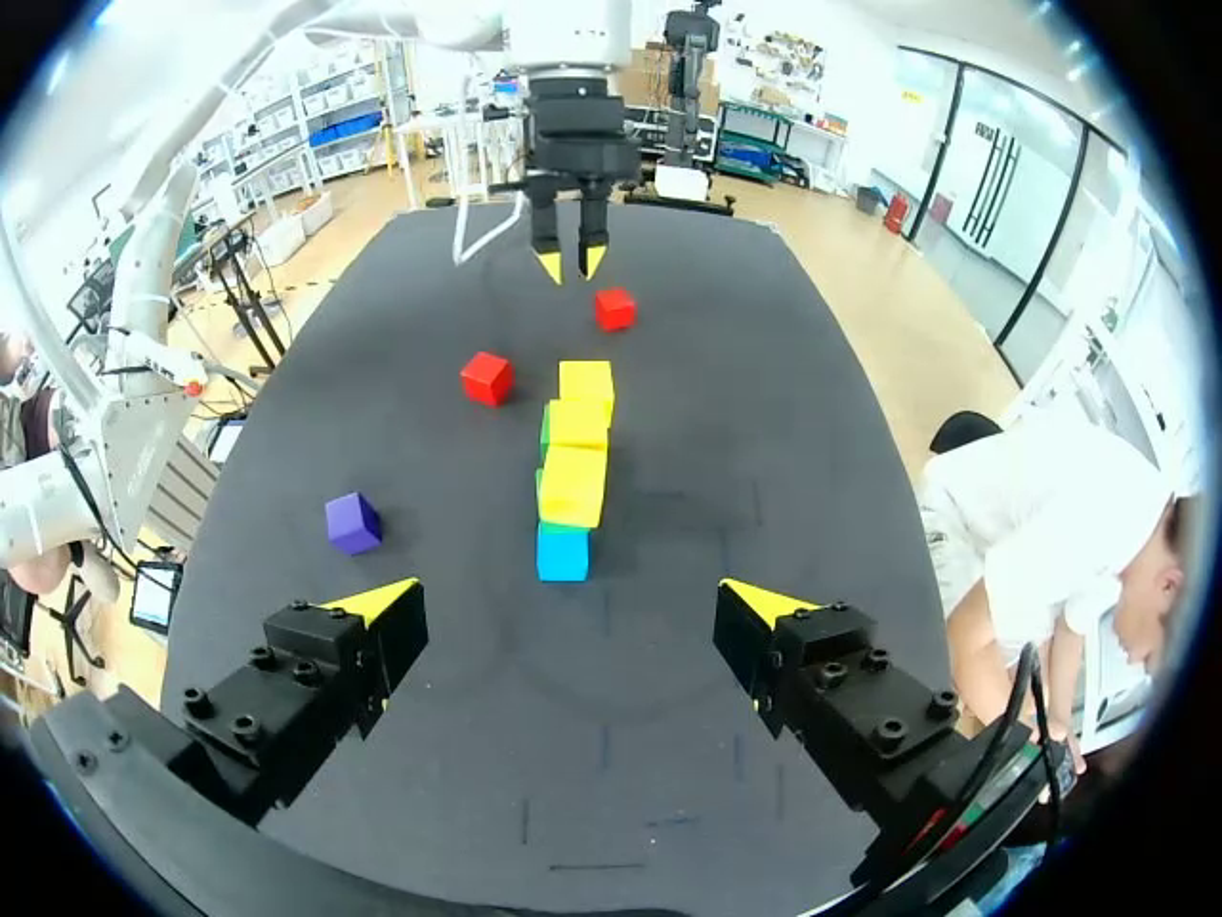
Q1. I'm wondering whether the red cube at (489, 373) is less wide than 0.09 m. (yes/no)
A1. Yes.

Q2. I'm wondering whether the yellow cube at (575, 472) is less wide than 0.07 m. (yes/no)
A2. Yes.

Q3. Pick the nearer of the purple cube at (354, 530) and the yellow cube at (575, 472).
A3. yellow cube

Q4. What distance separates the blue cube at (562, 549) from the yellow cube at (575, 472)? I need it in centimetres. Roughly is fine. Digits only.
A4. 6

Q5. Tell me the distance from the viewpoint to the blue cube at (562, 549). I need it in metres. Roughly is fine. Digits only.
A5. 0.23

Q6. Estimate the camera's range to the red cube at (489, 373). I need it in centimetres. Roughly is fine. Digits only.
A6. 32

